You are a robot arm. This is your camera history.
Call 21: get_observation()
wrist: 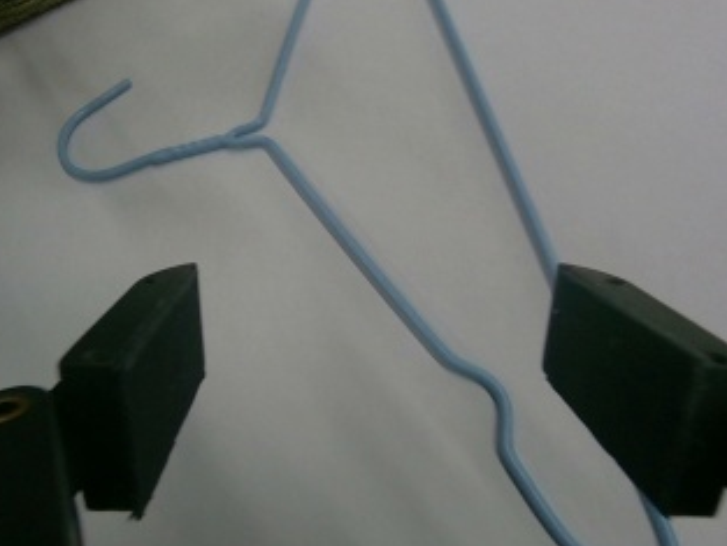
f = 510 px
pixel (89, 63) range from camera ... 25.7 centimetres
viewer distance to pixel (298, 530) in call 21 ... 16.9 centimetres
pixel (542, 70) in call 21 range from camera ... 24.3 centimetres
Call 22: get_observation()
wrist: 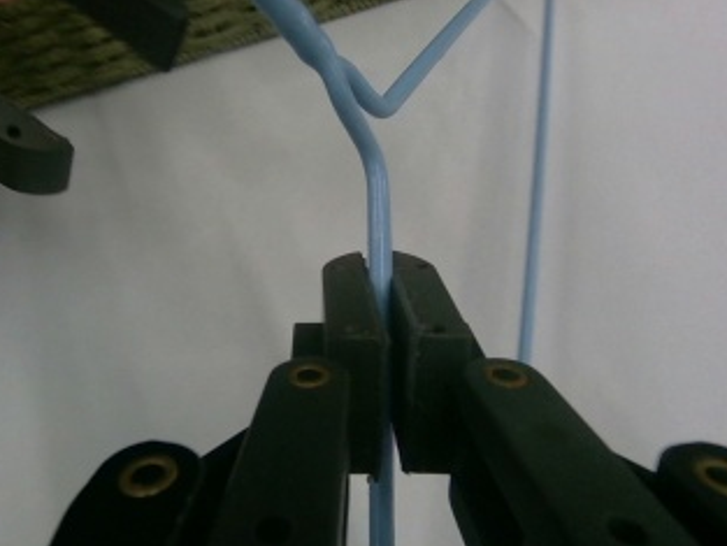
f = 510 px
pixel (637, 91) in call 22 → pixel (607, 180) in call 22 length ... 5.6 centimetres
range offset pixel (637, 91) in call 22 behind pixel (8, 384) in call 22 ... 5.7 centimetres
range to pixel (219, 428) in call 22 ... 18.5 centimetres
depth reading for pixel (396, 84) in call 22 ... 24.4 centimetres
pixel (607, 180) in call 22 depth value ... 22.9 centimetres
